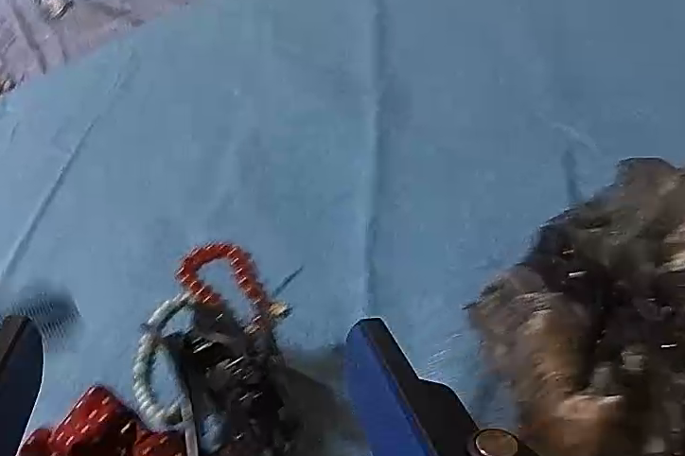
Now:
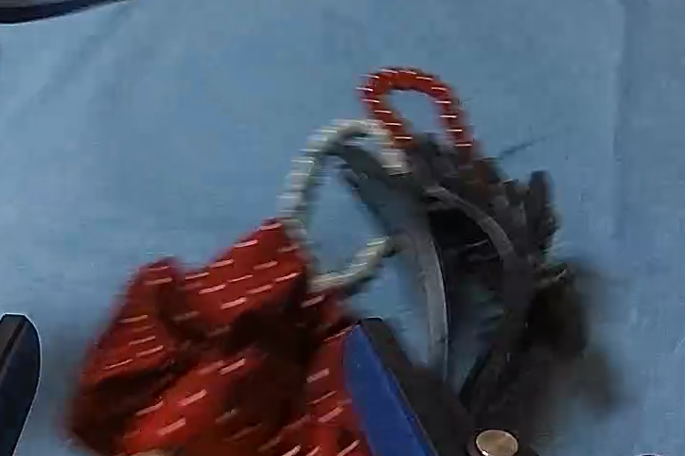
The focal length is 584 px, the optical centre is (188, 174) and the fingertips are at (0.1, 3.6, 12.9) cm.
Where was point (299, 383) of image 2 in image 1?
out of view
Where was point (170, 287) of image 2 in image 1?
[44, 441]
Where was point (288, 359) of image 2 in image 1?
out of view
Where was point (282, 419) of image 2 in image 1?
out of view
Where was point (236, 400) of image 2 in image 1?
out of view
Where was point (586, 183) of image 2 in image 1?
[343, 287]
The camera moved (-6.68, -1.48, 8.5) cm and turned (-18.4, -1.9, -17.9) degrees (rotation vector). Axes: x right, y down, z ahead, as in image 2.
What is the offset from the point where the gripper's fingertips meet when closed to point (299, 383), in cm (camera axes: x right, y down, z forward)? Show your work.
Match in image 1: out of view, so can't triangulate
Depth by eye ≈ 12.2 cm
Right of the camera ≈ 2.5 cm
Down from the camera ≈ 4.6 cm
Offset = (right, down, depth) - fingertips = (2.5, 4.6, 12.2) - (0.1, 3.6, 12.9) = (2.4, 1.0, -0.7) cm
Between the fingers? maybe
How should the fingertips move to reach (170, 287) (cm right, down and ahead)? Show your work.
Match in image 1: (44, 441)
Lens distortion: too large to triangulate
Depth by eye ≈ 14.4 cm
Right of the camera = (x - centre x) · depth / focal length = (170 - 188) · 14.4 / 584 = -0.4 cm
Down from the camera = (y - centre y) · depth / focal length = (287 - 174) · 14.4 / 584 = 2.8 cm
Offset = (right, down, depth) - fingertips = (-0.4, 2.8, 14.4) - (0.1, 3.6, 12.9) = (-0.5, -0.8, 1.5) cm
Between the fingers? no
